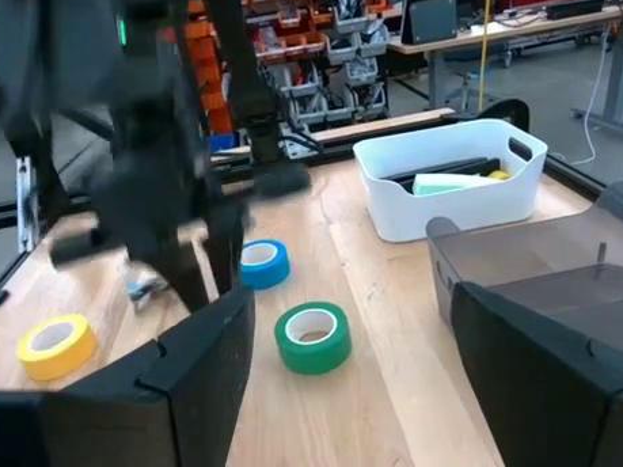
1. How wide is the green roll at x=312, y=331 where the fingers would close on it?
The width of the green roll at x=312, y=331 is 5.6 centimetres.
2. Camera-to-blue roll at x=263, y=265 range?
Measured from the camera, the blue roll at x=263, y=265 is 45.2 centimetres away.
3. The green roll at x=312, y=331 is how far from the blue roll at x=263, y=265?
The real-world distance between the blue roll at x=263, y=265 and the green roll at x=312, y=331 is approximately 11.3 centimetres.
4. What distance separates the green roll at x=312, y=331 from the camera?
Along the camera's viewing axis, the green roll at x=312, y=331 is 36.2 centimetres out.
